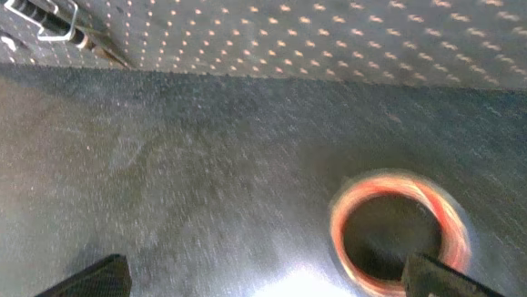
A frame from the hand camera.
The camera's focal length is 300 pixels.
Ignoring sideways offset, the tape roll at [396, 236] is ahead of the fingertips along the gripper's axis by 11.4 centimeters.
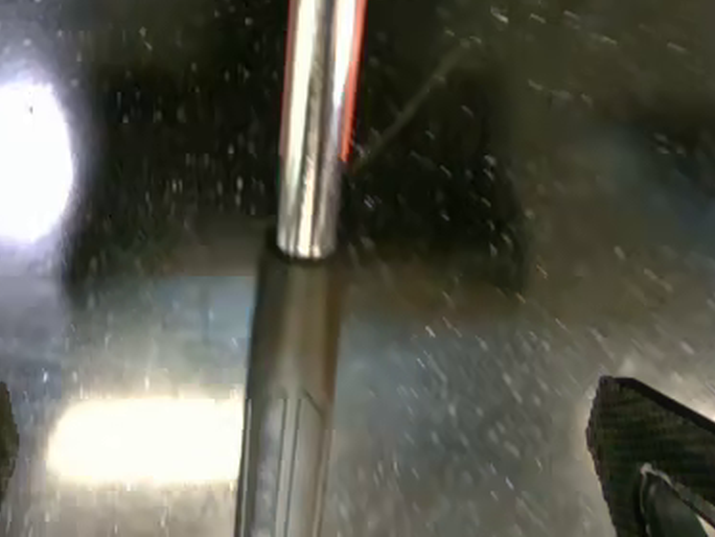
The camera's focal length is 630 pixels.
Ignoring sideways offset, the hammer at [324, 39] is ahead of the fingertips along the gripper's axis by 3.2 centimeters.
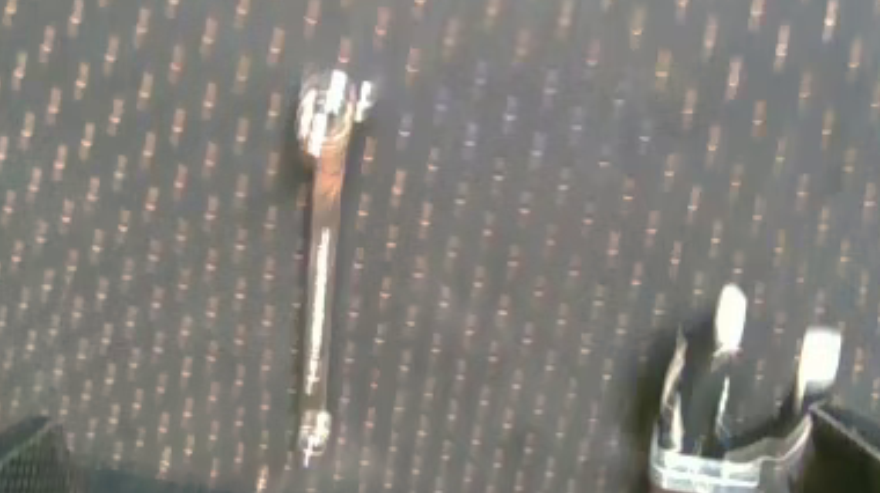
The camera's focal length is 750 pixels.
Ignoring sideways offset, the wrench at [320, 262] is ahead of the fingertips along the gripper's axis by 19.3 centimeters.
